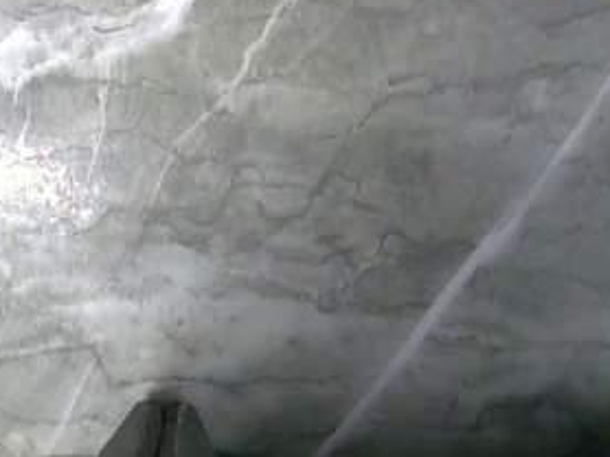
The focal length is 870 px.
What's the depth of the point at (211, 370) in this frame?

The point at (211, 370) appears at a camera distance of 143 mm.

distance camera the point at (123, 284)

The distance from the camera to the point at (123, 284) is 136 mm.

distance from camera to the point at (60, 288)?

The distance from the camera to the point at (60, 288) comes out to 136 mm.

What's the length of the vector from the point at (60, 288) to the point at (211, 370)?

Straight-line distance, the point at (60, 288) to the point at (211, 370): 29 mm.

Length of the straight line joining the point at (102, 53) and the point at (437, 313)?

The 3D distance between the point at (102, 53) and the point at (437, 313) comes to 65 mm.

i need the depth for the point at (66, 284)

The depth of the point at (66, 284) is 136 mm.

